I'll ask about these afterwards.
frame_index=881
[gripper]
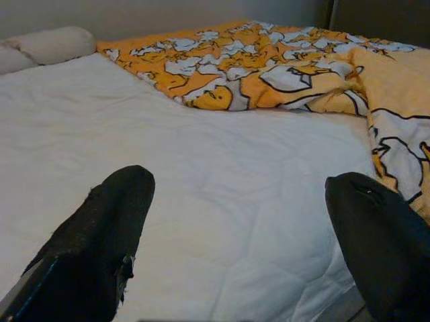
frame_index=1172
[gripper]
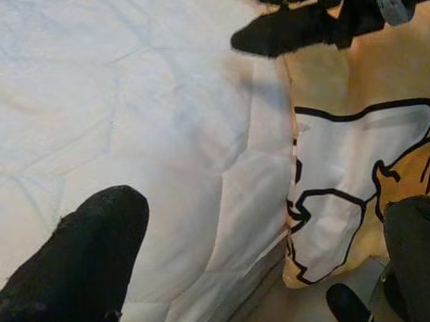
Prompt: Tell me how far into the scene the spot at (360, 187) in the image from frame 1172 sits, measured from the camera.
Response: Roughly 33.9 cm

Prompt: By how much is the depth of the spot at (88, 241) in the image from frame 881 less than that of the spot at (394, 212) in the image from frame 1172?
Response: 3.3 cm

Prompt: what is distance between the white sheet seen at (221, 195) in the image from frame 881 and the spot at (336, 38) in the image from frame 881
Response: Roughly 93.6 cm

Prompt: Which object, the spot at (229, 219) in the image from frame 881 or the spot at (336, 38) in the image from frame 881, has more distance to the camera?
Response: The spot at (336, 38) in the image from frame 881

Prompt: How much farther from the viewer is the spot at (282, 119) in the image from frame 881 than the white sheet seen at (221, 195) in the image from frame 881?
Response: Roughly 17.1 cm

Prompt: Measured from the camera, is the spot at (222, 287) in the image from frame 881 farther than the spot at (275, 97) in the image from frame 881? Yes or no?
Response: No

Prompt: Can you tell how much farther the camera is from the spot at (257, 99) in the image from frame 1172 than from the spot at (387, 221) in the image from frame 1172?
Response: Roughly 22.3 cm

